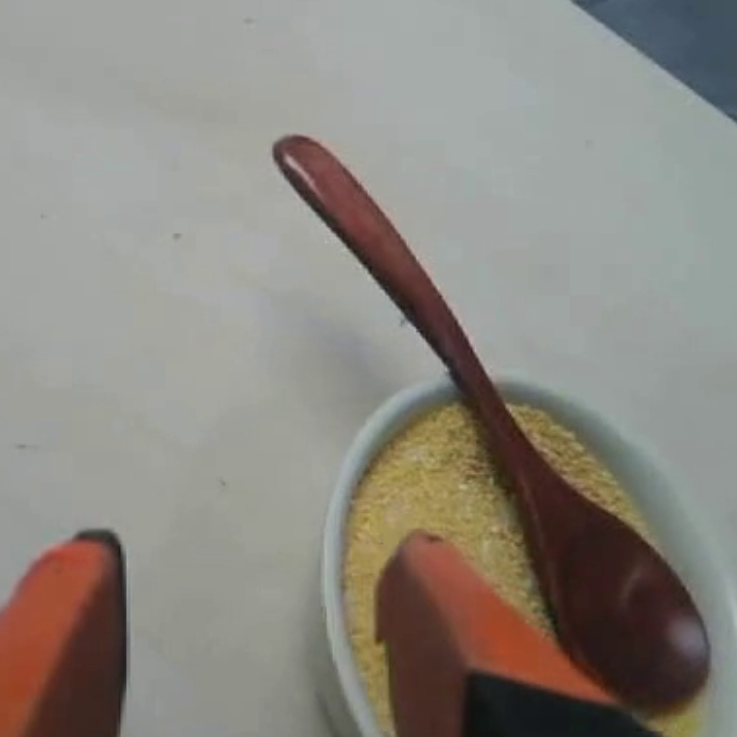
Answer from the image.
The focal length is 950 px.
Operator: Tell me the along-axis distance from the gripper's tips to the bowl located at (360, 529). Report lengths in centimeters.
Robot: I'd say 9.3 centimeters.
Operator: Relative to my fingertips, how far to the side is the bowl located at (360, 529) (centimeters)?
Robot: About 2.3 centimeters right, I think.
